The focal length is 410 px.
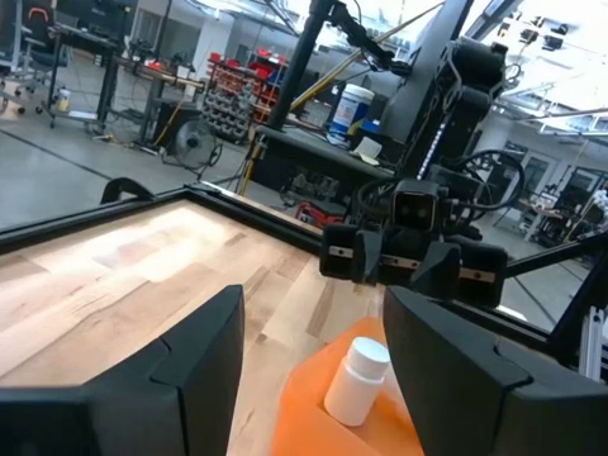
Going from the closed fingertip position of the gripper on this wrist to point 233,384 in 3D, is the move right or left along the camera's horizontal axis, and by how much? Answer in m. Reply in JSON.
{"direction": "left", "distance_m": 0.019}

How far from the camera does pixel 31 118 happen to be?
164.93 inches

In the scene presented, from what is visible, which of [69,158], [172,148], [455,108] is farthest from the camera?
[172,148]

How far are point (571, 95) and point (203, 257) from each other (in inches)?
200.97

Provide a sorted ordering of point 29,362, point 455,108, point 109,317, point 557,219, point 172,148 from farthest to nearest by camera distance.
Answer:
point 557,219 → point 172,148 → point 455,108 → point 109,317 → point 29,362

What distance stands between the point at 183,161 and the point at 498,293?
404.3cm

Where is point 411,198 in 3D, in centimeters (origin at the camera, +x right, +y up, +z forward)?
(11.1, 3.1, 43.7)

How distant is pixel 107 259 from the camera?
516 mm

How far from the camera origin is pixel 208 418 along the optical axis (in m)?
0.07

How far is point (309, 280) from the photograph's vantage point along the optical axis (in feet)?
2.25

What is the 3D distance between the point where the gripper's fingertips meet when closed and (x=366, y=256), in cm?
31.2

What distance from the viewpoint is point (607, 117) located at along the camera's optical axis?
14.672 feet

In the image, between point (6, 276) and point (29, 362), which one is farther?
point (6, 276)

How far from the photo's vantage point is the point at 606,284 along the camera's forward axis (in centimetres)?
68.2

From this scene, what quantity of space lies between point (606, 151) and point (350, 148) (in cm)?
441.3

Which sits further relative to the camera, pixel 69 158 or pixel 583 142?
pixel 583 142

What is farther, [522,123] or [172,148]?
[522,123]

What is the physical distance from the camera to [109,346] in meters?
0.36

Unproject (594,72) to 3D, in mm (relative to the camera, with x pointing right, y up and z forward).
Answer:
(2972, 1592, 4381)

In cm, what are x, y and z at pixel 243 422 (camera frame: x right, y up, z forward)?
(-5.1, -16.3, 33.8)

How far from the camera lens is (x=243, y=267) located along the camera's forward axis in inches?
25.40

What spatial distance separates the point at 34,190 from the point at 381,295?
8.994 feet

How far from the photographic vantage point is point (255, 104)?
4152 millimetres

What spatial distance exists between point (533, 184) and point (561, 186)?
0.892ft

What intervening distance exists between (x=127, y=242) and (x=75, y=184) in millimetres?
2820

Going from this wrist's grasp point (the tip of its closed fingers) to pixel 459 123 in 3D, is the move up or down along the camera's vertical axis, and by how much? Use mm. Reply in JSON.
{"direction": "up", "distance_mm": 151}

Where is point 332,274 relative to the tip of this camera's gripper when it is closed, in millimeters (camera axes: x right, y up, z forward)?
(29, -33, 365)
